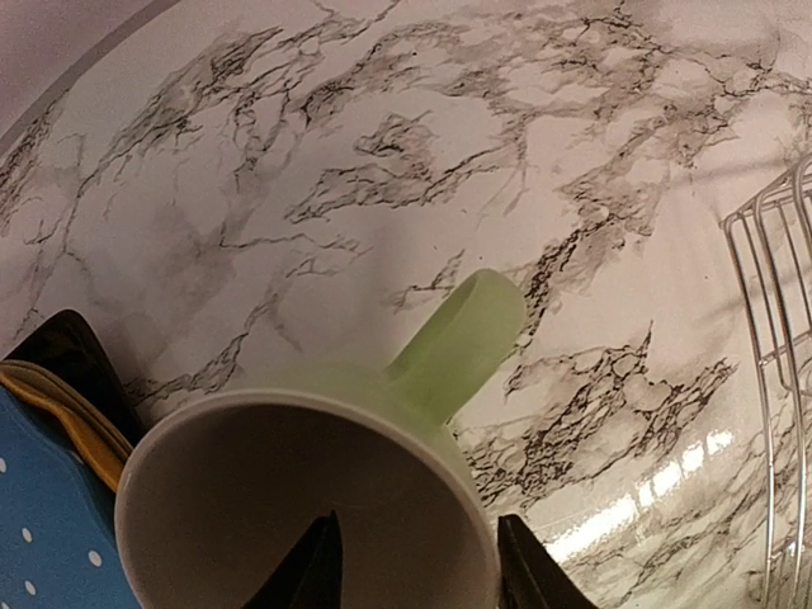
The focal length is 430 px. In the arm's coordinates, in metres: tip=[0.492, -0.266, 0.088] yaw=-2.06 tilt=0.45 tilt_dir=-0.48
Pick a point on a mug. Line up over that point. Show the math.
Mug: pixel (230, 478)
Where the gripper would land: (420, 449)
Offset right in the picture ~ -0.057 m
Offset up in the picture ~ 0.005 m (measured in the arm's xy plane; from this camera angle, the point appears below the landing spot)
Picture right, in the arm's axes = (cos(yaw), sin(yaw)) = (cos(-2.06), sin(-2.06)) = (-0.470, -0.883)
Picture up, in the arm's axes = (-sin(yaw), cos(yaw)) = (0.883, -0.470)
Move = offset right * picture right + offset up * picture up = -0.057 * (-0.470, -0.883) + 0.005 * (0.883, -0.470) = (0.031, 0.048) m
Target = tip + move = (0.492, -0.266) + (0.031, 0.048) = (0.523, -0.218) m
Distance to move = sqrt(0.031**2 + 0.048**2) = 0.057 m
Lined up before moving (within 0.02 m)? 0.057 >= 0.02, so no
